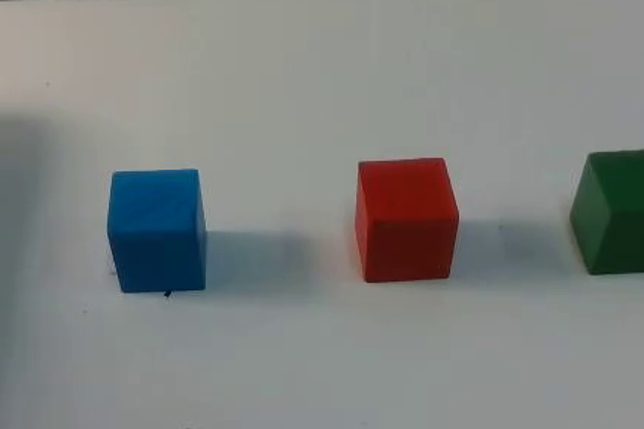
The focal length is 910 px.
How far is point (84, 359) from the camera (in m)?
0.499
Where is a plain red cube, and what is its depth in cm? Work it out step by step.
Pixel: (407, 219)
Edge pixels: (403, 159), (410, 281)
Size in pixels = sqrt((410 - 403)**2 + (281 - 159)**2) = 122 px
Real size ~ 7.0 cm
Depth = focal length * real size / size in pixels = 910 * 7.0 / 122 = 52.2 cm
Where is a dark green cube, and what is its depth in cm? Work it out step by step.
Pixel: (632, 209)
Edge pixels: (633, 151), (638, 273)
Size in pixels = sqrt((638 - 633)**2 + (273 - 151)**2) = 122 px
Real size ~ 6.9 cm
Depth = focal length * real size / size in pixels = 910 * 6.9 / 122 = 51.5 cm
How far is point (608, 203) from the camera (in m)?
0.492
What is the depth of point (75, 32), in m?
0.709
